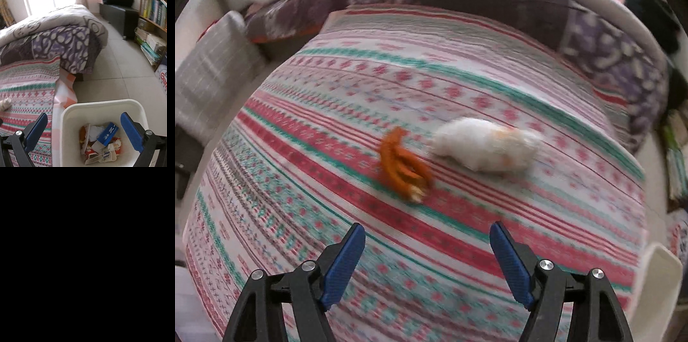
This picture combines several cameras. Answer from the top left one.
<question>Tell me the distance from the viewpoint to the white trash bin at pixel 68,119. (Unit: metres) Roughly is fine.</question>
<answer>0.24 metres</answer>
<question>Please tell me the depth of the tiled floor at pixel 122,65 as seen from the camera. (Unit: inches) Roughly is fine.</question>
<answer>27 inches</answer>
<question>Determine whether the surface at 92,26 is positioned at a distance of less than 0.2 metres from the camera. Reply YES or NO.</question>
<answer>NO</answer>
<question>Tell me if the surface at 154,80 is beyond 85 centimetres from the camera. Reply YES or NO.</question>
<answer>NO</answer>
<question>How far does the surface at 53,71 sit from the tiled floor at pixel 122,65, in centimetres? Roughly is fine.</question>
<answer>55 centimetres</answer>
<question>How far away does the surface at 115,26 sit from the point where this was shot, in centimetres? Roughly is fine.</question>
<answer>104 centimetres</answer>
